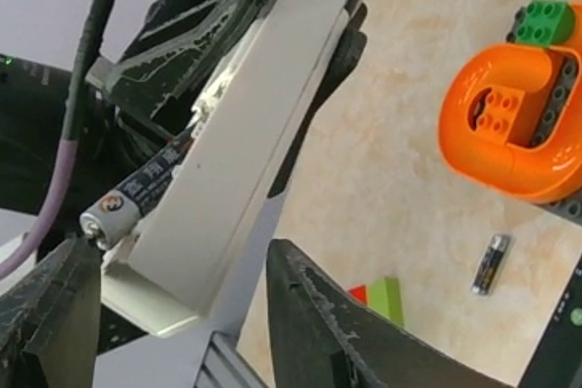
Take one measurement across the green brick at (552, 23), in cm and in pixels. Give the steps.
Actual size ≈ 3.3 cm
Edge pixels: (520, 23), (573, 23)
Apparent size = 573 − 520 = 53 px
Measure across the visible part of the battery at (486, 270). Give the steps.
Actual size ≈ 4.3 cm
Edge pixels: (478, 294), (501, 235)
Apparent size = √((501 − 478)² + (294 − 235)²) = 63 px
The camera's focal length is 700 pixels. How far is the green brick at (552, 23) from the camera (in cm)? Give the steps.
Depth = focal length × actual size ÷ apparent size = 700 × 3.3 ÷ 53 = 43.6 cm
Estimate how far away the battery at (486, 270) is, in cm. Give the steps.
Depth = focal length × actual size ÷ apparent size = 700 × 4.3 ÷ 63 = 47.8 cm
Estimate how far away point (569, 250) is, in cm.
41.5
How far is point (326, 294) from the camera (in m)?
0.109
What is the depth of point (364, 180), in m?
0.640
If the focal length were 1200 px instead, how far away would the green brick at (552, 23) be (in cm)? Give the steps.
Depth = focal length × actual size ÷ apparent size = 1200 × 3.3 ÷ 53 = 74.7 cm
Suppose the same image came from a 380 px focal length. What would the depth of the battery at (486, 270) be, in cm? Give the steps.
Depth = focal length × actual size ÷ apparent size = 380 × 4.3 ÷ 63 = 25.9 cm
